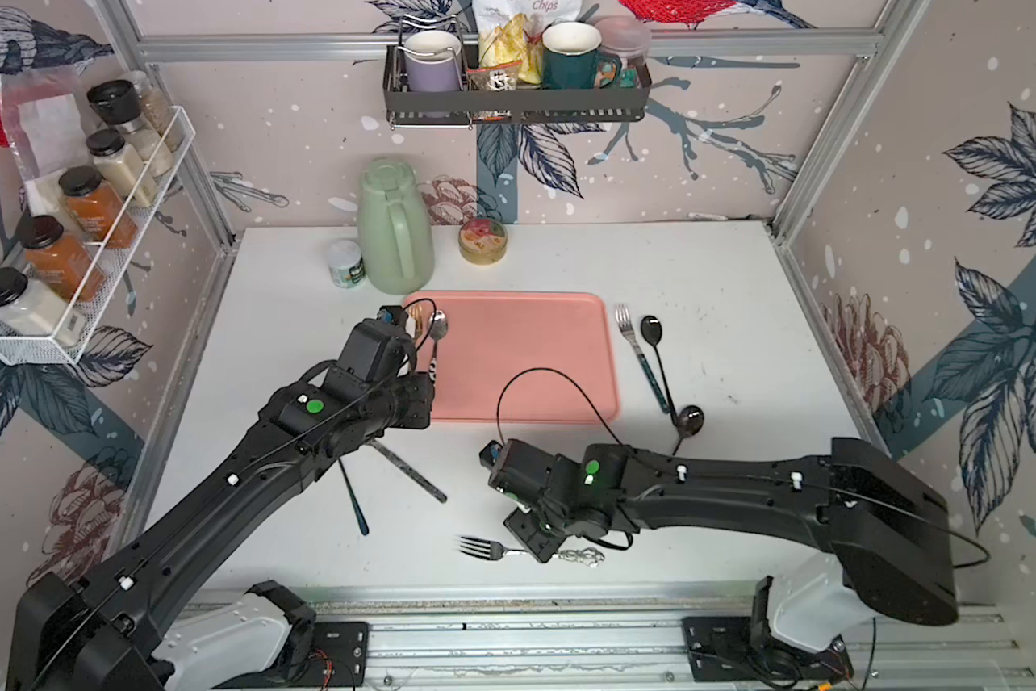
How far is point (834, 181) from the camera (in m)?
1.129
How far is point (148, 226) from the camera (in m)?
0.808
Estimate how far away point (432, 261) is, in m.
1.166
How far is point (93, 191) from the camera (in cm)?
71.7
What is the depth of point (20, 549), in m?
0.725
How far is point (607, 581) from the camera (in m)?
0.809
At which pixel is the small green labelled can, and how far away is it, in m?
(347, 267), 1.109 m
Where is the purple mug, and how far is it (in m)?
(434, 56), 0.808 m
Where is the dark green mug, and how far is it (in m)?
(572, 58), 0.810 m
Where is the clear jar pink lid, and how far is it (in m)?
(627, 37), 0.863 m
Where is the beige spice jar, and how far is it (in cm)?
(116, 161), 77.0 cm
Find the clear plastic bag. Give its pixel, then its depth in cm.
(46, 110), 70.8 cm
